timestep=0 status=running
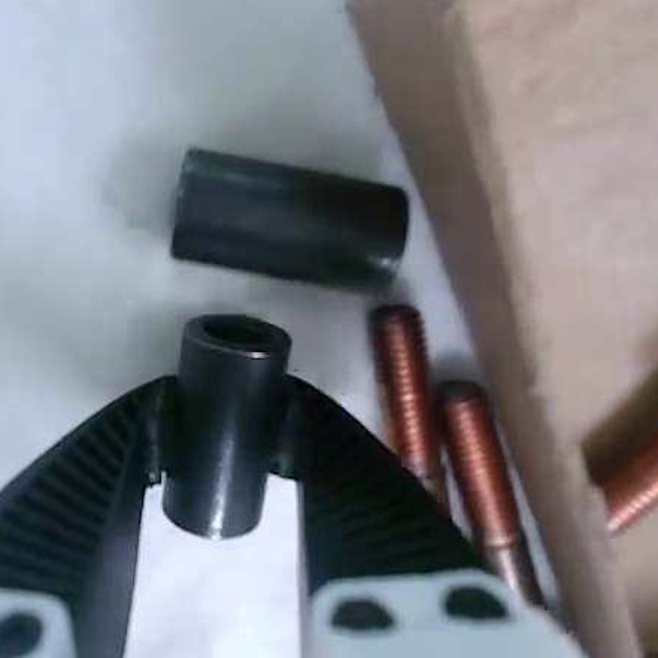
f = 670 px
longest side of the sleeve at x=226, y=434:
41 mm
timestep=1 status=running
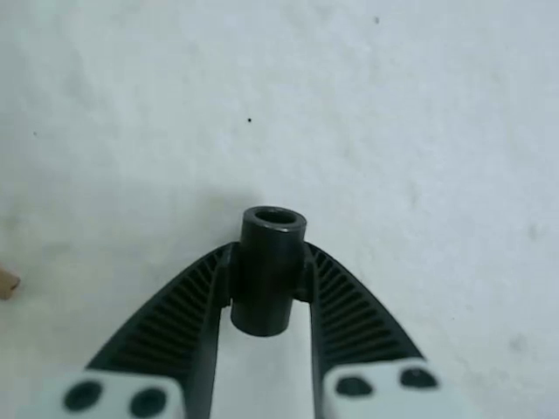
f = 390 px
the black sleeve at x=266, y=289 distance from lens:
126 mm
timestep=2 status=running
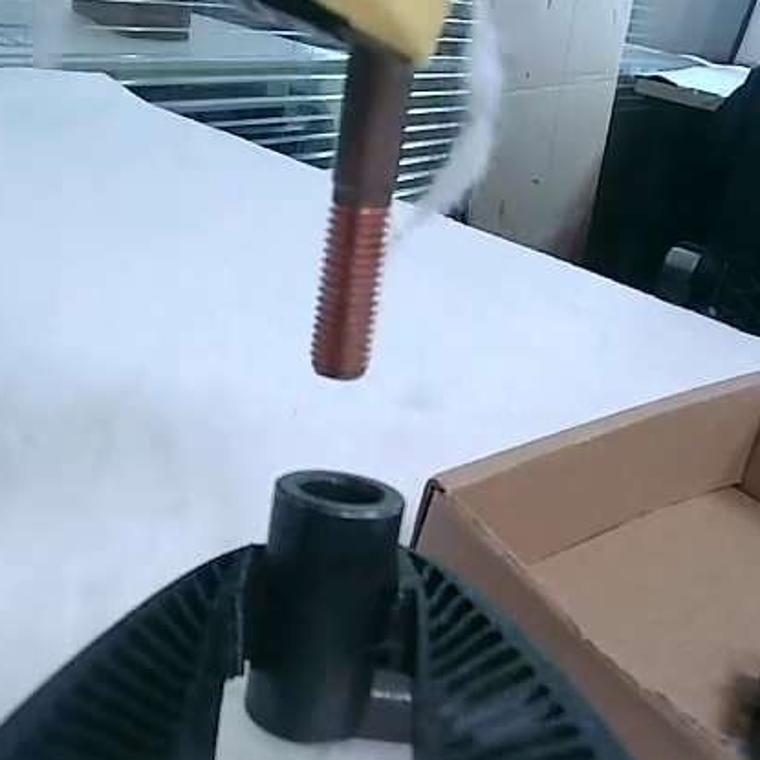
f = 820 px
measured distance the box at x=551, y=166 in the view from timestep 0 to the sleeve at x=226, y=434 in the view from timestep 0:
80 mm
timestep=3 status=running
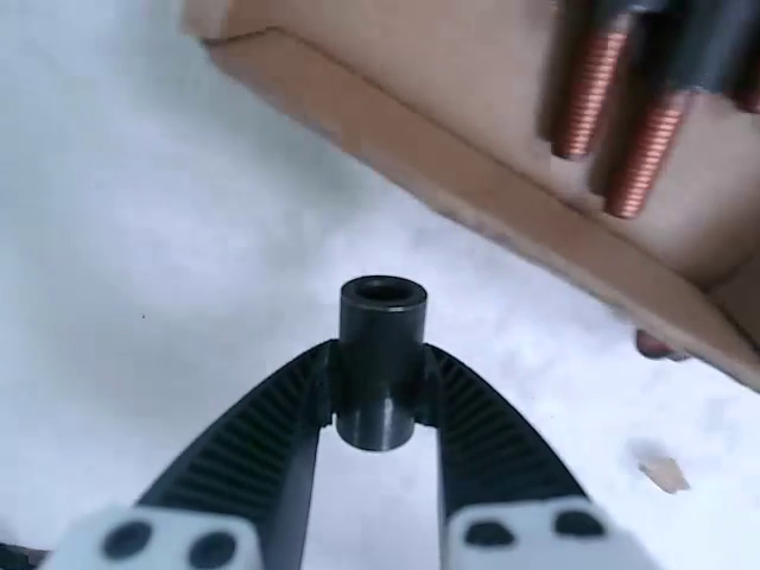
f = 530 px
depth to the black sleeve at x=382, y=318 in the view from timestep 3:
114 mm
